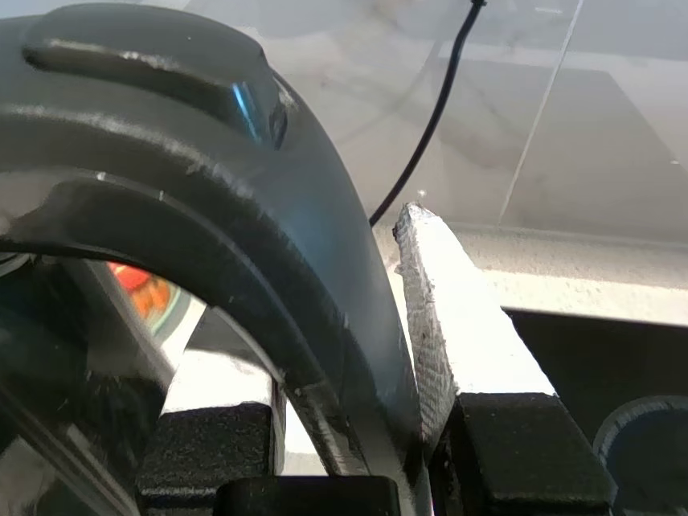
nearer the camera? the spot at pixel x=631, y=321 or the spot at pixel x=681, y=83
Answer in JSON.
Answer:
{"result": "spot at pixel x=681, y=83"}
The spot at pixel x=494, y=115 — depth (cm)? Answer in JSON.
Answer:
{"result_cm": 42.7}
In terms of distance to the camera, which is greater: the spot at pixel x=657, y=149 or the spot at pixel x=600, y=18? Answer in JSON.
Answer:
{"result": "spot at pixel x=657, y=149"}
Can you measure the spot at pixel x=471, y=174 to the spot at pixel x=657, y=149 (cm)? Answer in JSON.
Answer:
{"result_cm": 14.9}
